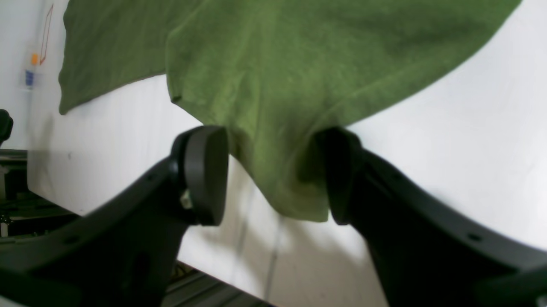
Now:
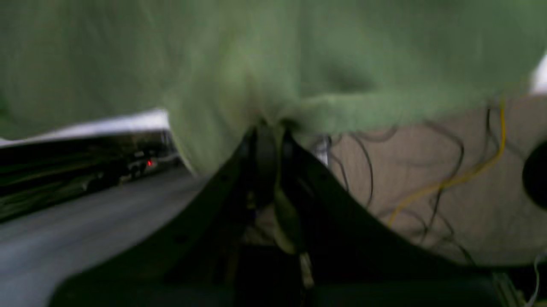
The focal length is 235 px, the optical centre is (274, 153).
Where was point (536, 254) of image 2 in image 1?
out of view
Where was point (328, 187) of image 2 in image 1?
on the gripper
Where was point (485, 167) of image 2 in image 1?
out of view
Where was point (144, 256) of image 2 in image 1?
on the gripper
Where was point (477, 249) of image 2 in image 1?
out of view
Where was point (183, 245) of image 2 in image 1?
on the gripper
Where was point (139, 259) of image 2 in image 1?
on the gripper
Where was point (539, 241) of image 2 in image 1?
out of view
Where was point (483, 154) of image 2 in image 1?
out of view
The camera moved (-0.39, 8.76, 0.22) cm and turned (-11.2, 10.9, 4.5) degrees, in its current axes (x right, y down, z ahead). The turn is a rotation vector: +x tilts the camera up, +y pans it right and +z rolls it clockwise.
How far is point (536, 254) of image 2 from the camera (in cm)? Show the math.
Same point in image 1: out of view, so can't triangulate
Depth ≈ 73.2 cm
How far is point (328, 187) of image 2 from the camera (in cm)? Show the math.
Same point in image 1: it moves with the camera, so can't triangulate
Depth ≈ 7.4 cm
